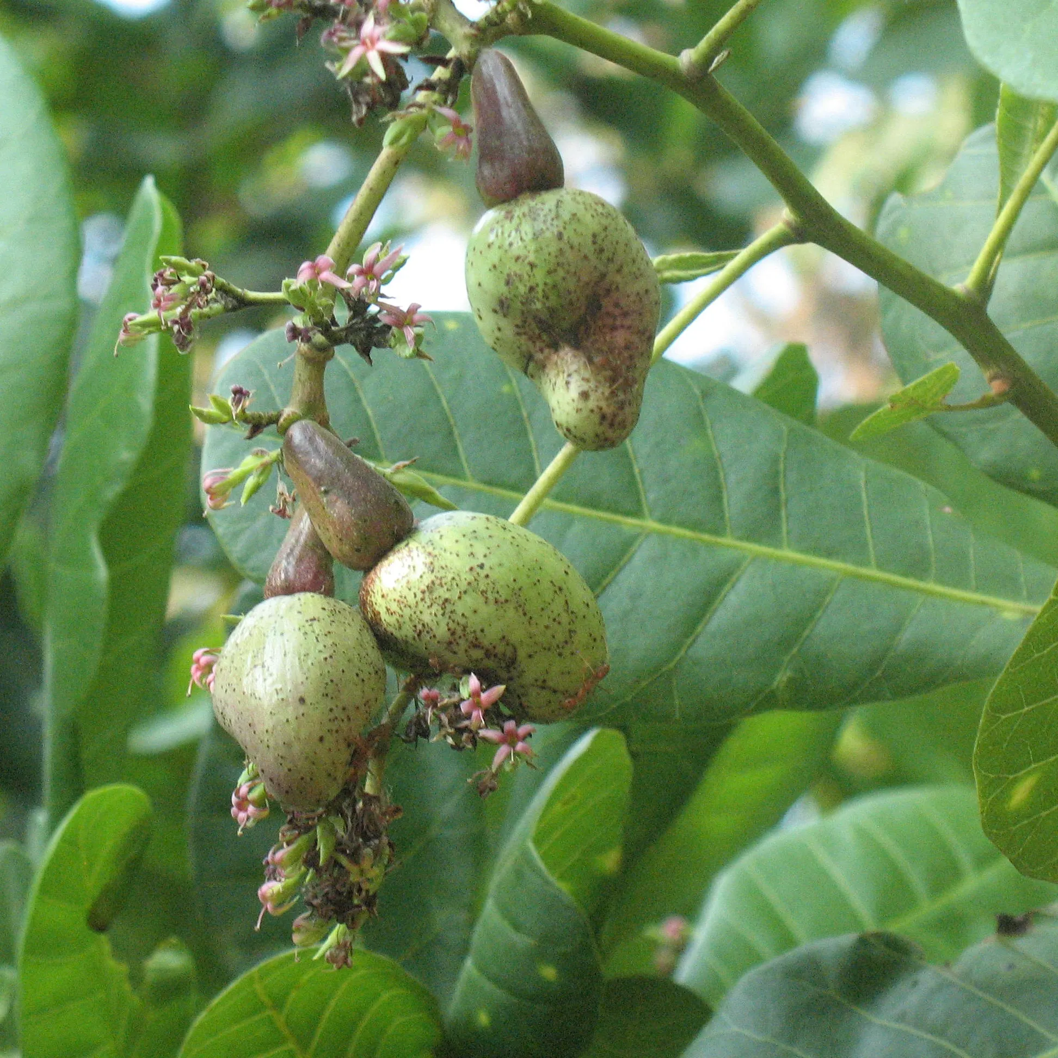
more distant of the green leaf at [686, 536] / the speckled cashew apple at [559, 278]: The green leaf.
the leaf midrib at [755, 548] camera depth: 353mm.
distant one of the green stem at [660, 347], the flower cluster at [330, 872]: The green stem.
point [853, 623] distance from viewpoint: 348mm.
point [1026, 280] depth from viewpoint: 367mm.
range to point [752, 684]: 341mm.
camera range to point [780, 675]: 341mm.
